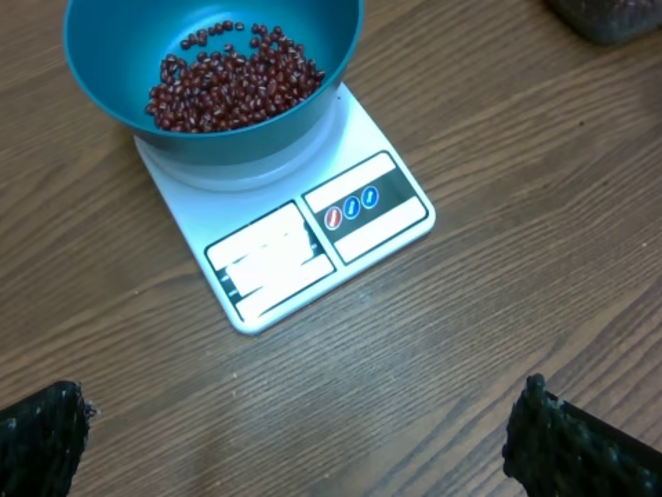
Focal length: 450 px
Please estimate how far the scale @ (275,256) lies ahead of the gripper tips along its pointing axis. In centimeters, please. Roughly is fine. The remaining forward travel before the fingers are even with the scale @ (275,256) is 19 cm.
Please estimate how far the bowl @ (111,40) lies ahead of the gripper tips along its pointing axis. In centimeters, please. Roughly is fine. The remaining forward travel before the fingers are even with the bowl @ (111,40) is 24 cm.
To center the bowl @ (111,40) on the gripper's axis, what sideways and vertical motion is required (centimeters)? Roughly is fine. The sideways and vertical offset from the gripper's axis to the bowl @ (111,40) is 12 cm left and 7 cm up.
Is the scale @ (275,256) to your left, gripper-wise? Yes.
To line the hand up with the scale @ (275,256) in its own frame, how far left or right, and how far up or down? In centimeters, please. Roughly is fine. In the end effector's frame, pointing the fingers straight at the scale @ (275,256) calls for a shift of 2 cm left and 6 cm down.
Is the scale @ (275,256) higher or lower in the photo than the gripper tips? In the photo, the scale @ (275,256) appears higher than the gripper tips.
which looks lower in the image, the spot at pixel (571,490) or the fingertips In the image, the spot at pixel (571,490) appears lower than the fingertips.
